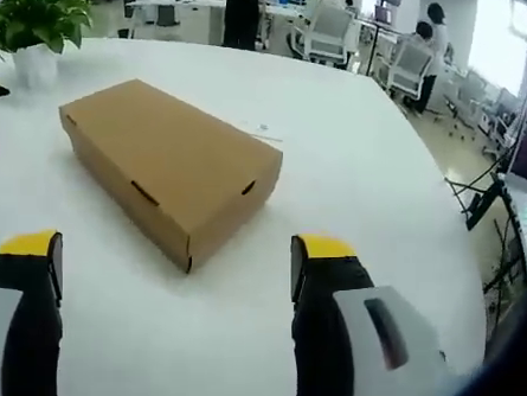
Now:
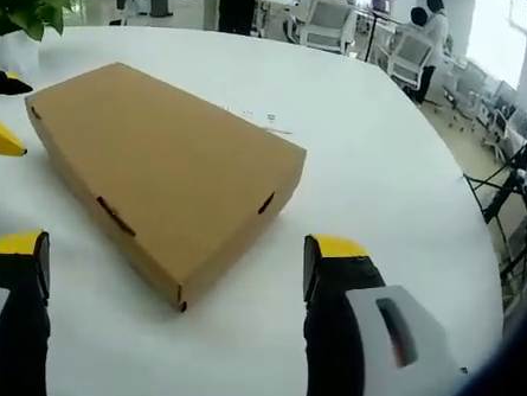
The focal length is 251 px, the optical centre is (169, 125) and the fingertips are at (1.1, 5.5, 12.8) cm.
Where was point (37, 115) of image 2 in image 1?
[73, 122]
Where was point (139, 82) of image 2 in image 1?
[155, 98]
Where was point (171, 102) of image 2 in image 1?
[181, 115]
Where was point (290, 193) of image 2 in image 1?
[272, 185]
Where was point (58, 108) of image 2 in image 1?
[92, 118]
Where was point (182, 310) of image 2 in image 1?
[188, 268]
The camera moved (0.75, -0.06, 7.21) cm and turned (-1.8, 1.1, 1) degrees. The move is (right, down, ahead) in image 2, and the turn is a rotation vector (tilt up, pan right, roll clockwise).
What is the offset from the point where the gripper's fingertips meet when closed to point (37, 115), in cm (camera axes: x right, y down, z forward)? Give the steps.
In image 1: (73, 122)
Lens distortion: too large to triangulate
Depth by eye ≈ 24.9 cm
Right of the camera ≈ -14.7 cm
Down from the camera ≈ -1.1 cm
From the fingertips = (right, down, depth) − fingertips = (-14.7, -1.1, 24.9) − (1.1, 5.5, 12.8) = (-15.8, -6.6, 12.1) cm
Would closing now pinch that exact spot? no
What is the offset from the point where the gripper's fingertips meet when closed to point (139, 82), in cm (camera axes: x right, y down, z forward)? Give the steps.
In image 1: (155, 98)
Lens distortion: small
Without the rotation = (155, 98) rotated by (1.8, -1.1, -1) degrees = (150, 90)
Disparity in x = 150 − 139 = 11 px
Pixels from centre = 150 − 169 = -19 px
Depth = (focal length × move right − pixels from centre × move ahead) ÷ disparity = (251 × 0.75 − (-19) × 7.21) ÷ 11 = (188.25 − (-136.99)) ÷ 11 = 325.24 ÷ 11 = 29.6 cm
Right of the camera ≈ -3.7 cm
Down from the camera ≈ -5.2 cm
From the fingertips = (right, down, depth) − fingertips = (-3.7, -5.2, 29.6) − (1.1, 5.5, 12.8) = (-4.8, -10.7, 16.8) cm
Would closing now pinch that exact spot? no
